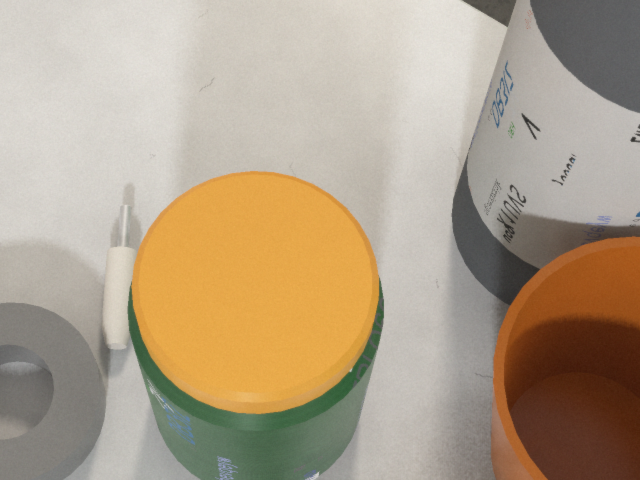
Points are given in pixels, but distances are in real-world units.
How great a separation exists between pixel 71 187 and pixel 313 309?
16.4cm

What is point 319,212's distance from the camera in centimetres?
35.2

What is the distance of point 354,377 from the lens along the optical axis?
354 millimetres

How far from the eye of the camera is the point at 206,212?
35.1cm

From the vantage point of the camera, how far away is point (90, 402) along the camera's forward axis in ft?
1.39

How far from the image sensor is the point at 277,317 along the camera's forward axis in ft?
1.12

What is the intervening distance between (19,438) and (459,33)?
0.741ft

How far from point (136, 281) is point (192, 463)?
0.302 ft

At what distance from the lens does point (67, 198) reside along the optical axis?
1.550ft

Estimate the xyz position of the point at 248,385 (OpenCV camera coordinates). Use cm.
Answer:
(-1.8, 3.7, 33.3)

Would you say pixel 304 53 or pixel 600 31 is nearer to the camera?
pixel 600 31

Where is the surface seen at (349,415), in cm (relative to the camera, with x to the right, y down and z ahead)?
(0.9, 5.2, 38.5)

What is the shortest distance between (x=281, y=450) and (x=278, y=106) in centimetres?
16.1

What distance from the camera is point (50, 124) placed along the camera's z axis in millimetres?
484

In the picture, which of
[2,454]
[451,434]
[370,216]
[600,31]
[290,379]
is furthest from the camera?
[370,216]

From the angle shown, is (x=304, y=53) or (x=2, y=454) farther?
(x=304, y=53)

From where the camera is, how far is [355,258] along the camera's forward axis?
0.35 meters
